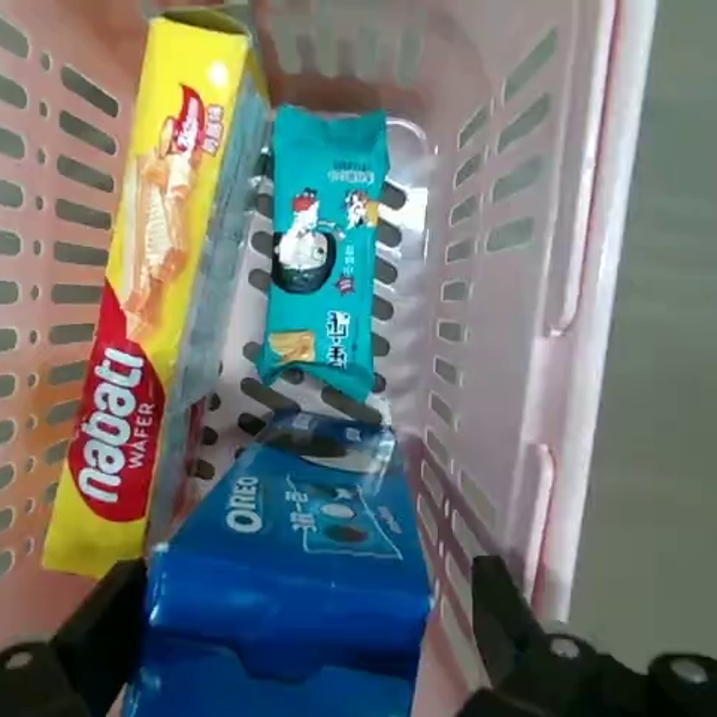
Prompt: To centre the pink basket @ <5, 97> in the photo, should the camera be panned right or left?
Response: left

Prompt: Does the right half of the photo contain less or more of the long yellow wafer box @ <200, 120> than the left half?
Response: less

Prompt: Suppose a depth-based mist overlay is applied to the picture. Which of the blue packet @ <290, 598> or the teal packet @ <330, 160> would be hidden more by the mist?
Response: the teal packet

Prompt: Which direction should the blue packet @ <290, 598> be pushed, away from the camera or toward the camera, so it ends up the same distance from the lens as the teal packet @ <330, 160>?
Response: away from the camera

